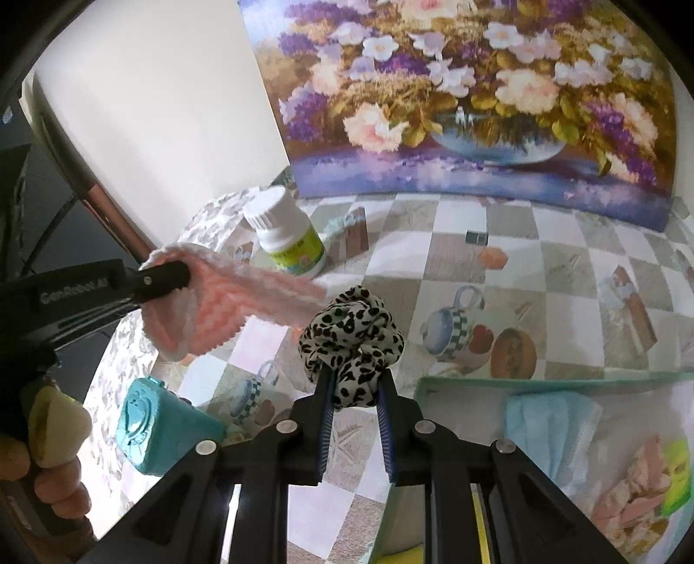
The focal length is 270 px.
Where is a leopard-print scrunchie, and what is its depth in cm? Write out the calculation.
Position in the image: (351, 330)
Opposite edges: (319, 312), (379, 376)
Span in pixels = sqrt((379 - 319)^2 + (376 - 312)^2) = 88 px
True span ≈ 4.3 cm
Depth = focal length * true span / span in pixels = 270 * 4.3 / 88 = 13.2 cm
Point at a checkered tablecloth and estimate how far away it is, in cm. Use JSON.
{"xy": [456, 256], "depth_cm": 25.5}
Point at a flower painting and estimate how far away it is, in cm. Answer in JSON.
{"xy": [469, 96], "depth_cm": 21.1}
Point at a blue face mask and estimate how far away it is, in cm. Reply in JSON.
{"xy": [551, 425], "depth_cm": 11.8}
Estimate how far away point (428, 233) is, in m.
0.285
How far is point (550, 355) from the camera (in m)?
0.170
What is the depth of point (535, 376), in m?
0.168
